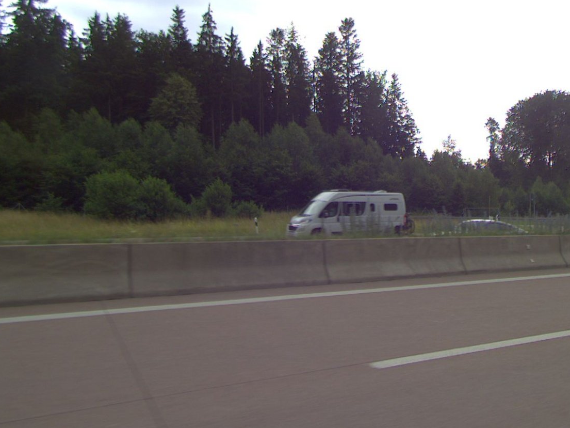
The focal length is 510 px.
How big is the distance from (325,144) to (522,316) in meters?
65.9

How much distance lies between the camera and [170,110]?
239 ft

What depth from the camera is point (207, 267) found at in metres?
8.98

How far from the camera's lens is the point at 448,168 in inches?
2859

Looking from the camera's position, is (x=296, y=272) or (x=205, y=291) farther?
(x=296, y=272)

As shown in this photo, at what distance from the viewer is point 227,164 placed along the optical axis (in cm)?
5899

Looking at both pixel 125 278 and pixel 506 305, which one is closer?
pixel 506 305

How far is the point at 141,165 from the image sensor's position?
55232 mm

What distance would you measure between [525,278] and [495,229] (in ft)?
8.43

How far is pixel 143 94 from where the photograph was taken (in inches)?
3201

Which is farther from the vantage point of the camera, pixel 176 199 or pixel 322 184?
pixel 322 184

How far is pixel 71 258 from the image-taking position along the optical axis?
820cm

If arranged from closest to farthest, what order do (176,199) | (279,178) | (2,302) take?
(2,302) < (176,199) < (279,178)

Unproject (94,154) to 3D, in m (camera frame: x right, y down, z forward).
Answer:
(-21.18, -6.53, 60.62)

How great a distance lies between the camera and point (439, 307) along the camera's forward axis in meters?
7.05

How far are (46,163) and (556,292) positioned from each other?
53.7 m

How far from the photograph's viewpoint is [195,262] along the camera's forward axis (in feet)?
29.3

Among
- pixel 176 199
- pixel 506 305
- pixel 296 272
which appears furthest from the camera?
pixel 176 199

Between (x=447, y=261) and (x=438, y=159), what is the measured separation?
217 feet

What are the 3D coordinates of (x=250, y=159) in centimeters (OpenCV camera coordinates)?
(-380, -617, 6052)

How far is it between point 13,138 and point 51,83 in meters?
18.8

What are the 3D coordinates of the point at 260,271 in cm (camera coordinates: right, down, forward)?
(-41, 98, 924)

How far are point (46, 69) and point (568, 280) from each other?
7538cm
